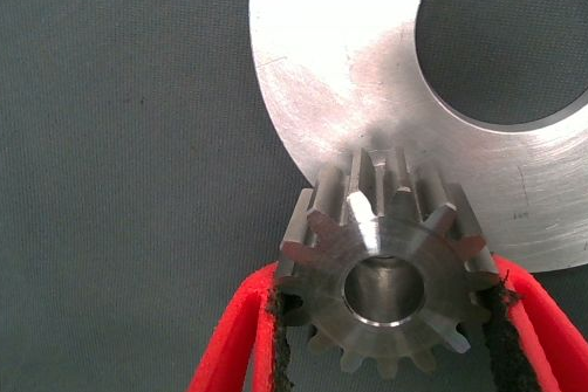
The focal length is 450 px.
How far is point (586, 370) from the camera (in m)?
0.066
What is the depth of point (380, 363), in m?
0.088
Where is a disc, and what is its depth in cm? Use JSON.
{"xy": [351, 75], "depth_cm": 11.7}
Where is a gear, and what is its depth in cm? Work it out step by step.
Position in the image: (381, 268)
Edges: (295, 208), (471, 323)
Span in the image = √((471 - 295)² + (323 - 208)²) = 210 px
Actual span ≈ 4.0 cm
Depth = focal length × actual span / span in the image = 450 × 4.0 / 210 = 8.6 cm
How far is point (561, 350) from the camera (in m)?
0.071
